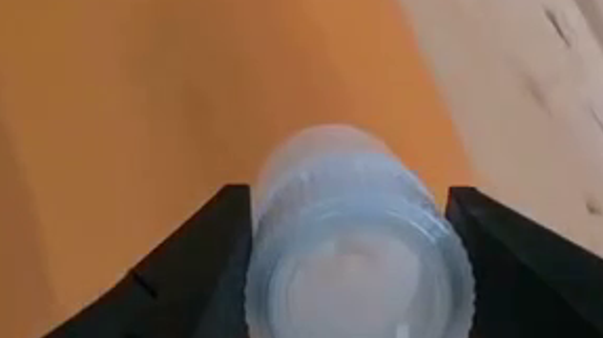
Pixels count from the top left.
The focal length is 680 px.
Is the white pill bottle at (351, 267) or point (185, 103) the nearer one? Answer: The white pill bottle at (351, 267).
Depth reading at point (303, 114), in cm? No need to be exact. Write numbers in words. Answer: Twenty-five centimetres.
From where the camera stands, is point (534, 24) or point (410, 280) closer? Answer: Point (410, 280).
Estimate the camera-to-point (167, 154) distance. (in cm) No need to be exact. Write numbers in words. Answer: Twenty-five centimetres.
